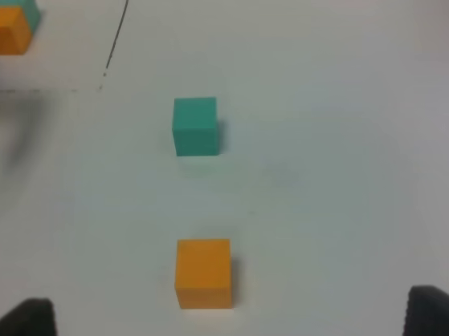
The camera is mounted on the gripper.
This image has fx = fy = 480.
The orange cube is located 23.0 cm from the end effector's fingertips.
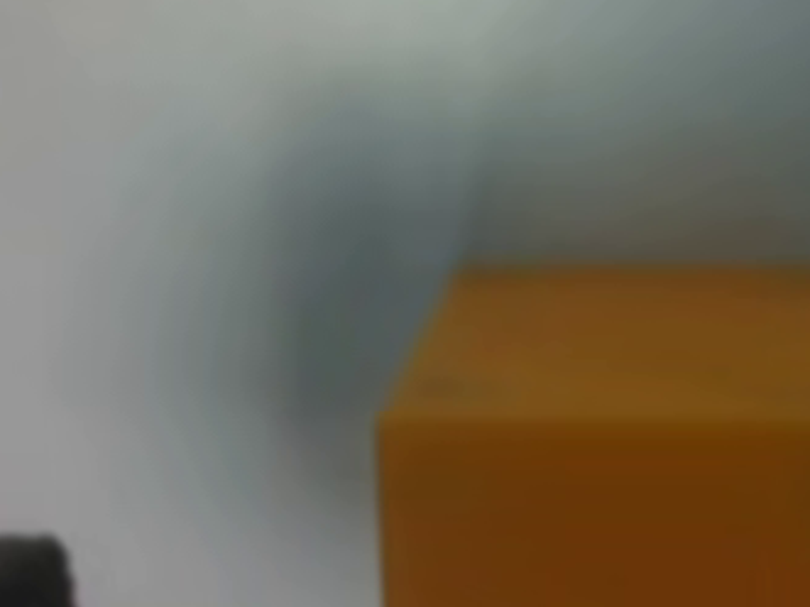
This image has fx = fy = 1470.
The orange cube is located 0.8 cm from the end effector's fingertips.
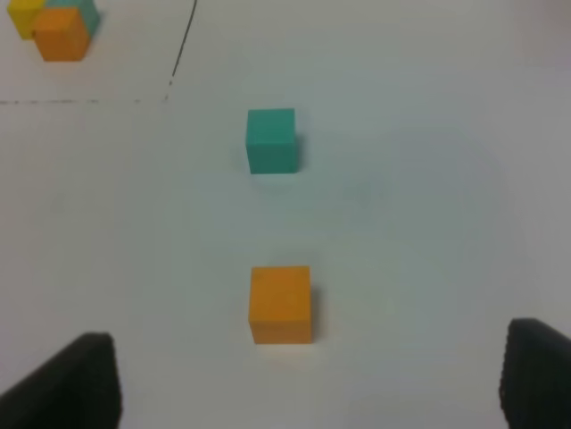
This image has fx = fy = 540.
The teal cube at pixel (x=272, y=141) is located 33.4 cm from the end effector's fingertips.
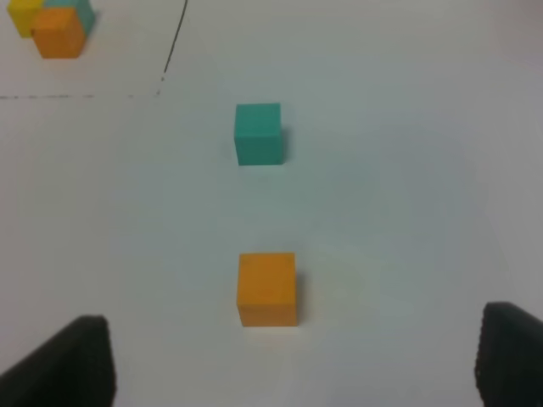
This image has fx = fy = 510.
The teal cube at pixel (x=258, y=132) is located 33.6 cm from the end effector's fingertips.
